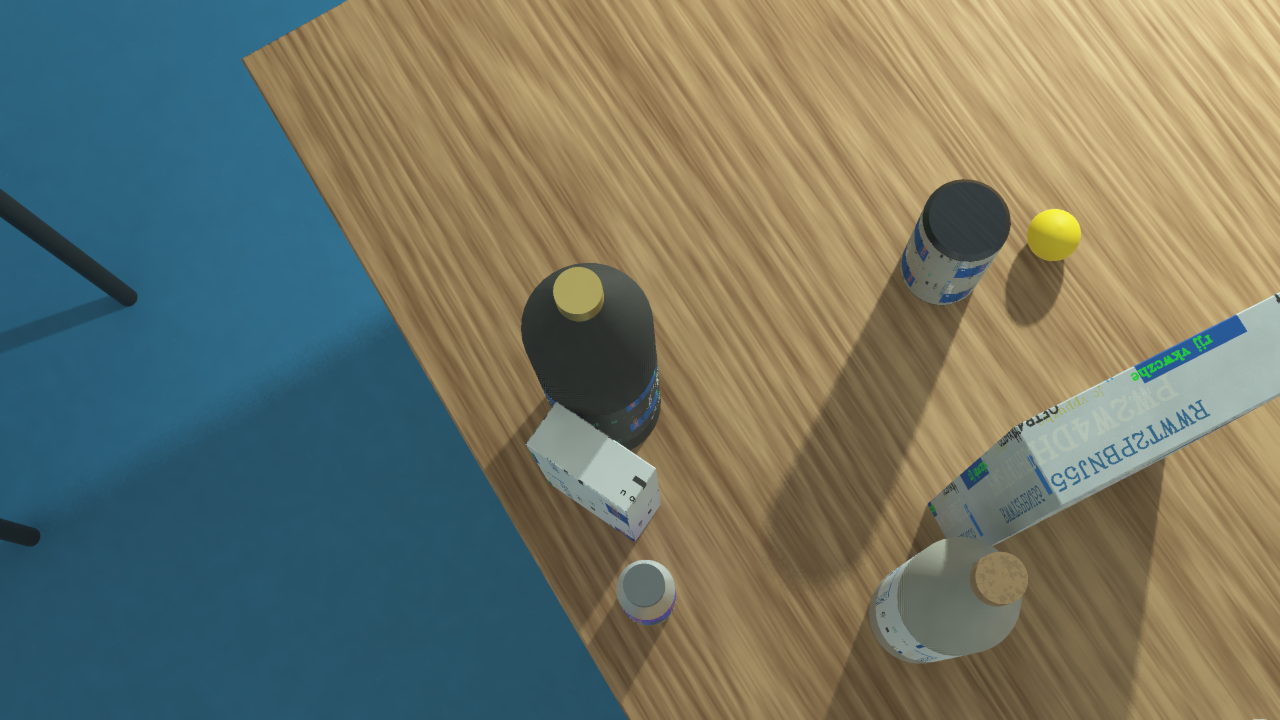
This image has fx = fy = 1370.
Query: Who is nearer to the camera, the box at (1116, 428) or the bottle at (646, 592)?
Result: It's the box.
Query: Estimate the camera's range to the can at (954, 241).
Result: It's about 102.6 centimeters away.
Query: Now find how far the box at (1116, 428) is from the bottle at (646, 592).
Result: That's roughly 34.6 centimeters.
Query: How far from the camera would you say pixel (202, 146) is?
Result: Depth: 214.3 centimeters.
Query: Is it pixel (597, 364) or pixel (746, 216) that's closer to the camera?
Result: I'd say pixel (597, 364).
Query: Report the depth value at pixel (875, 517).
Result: The camera is 109.9 centimeters from pixel (875, 517).
